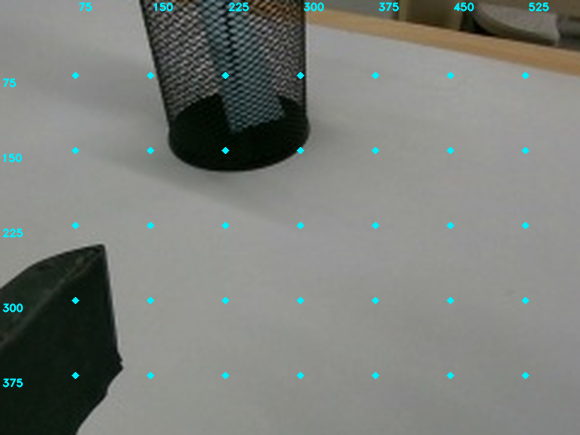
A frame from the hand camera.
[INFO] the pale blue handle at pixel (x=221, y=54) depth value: 0.249 m
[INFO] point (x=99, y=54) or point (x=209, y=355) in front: point (x=209, y=355)
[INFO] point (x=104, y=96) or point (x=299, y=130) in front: point (x=299, y=130)
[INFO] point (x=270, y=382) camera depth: 0.186 m
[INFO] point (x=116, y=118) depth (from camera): 0.341 m
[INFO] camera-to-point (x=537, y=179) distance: 0.269 m
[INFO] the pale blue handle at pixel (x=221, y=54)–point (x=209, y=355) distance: 0.137 m
